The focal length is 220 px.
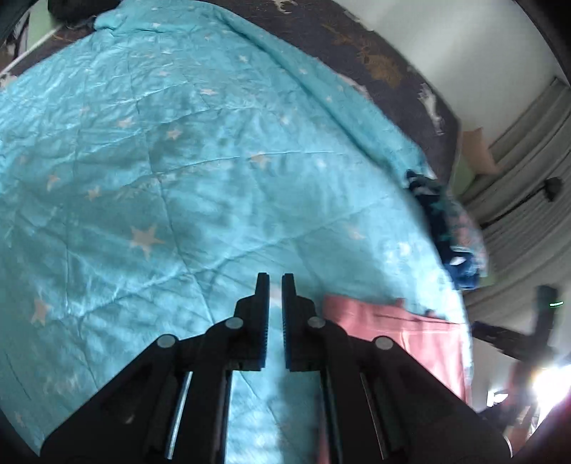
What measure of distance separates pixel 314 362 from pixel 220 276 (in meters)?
0.089

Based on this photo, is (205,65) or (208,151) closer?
(208,151)

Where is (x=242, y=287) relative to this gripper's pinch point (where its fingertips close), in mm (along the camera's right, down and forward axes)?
(-22, 4, 10)

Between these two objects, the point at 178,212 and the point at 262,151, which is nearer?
the point at 178,212

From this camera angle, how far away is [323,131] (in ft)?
1.158

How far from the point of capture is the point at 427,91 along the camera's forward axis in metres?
0.762

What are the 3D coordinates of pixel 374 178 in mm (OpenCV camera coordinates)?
(178, -89, 368)

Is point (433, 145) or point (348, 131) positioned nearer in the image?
point (348, 131)

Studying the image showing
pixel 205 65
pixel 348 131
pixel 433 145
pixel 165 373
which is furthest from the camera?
pixel 433 145

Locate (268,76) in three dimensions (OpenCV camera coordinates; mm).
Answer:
(-23, -402, 487)

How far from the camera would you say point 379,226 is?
0.281 metres

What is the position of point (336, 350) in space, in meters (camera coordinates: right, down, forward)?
(0.020, 0.041, 0.063)

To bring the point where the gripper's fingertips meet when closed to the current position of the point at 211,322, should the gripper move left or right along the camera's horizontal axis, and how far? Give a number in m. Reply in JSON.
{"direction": "left", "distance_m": 0.039}

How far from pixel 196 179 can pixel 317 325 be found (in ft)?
0.484

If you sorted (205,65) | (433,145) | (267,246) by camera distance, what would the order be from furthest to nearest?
(433,145) → (205,65) → (267,246)

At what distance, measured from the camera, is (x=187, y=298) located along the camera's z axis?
0.121 m

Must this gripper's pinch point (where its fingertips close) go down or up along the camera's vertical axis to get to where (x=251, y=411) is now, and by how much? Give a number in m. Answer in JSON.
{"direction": "down", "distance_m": 0.075}

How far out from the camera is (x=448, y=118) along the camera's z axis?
824 mm

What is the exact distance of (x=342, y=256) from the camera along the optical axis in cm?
20.7

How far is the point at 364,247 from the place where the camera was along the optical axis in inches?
9.26

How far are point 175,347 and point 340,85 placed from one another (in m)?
0.751

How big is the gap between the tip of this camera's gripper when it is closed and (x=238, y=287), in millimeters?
27

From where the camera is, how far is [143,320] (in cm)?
10.3

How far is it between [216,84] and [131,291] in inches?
12.72

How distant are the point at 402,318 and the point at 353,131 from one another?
0.549m

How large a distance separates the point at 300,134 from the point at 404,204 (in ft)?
0.906

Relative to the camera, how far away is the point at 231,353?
0.068 metres
